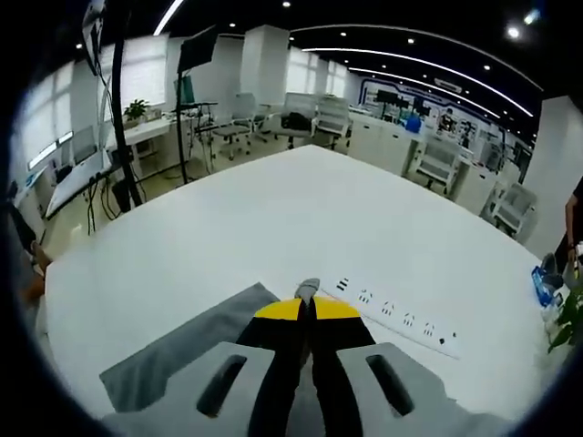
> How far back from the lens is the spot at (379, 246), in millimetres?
Roughly 367 millimetres from the viewpoint.
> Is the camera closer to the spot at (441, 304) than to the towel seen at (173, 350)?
Nope
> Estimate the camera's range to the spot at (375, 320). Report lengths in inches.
Its depth is about 9.3 inches.
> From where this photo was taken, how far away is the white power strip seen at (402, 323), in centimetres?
I'd estimate 22.8 centimetres.
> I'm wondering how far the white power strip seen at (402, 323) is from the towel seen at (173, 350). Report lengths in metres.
Estimated: 0.325 metres.
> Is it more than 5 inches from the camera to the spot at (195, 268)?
Yep
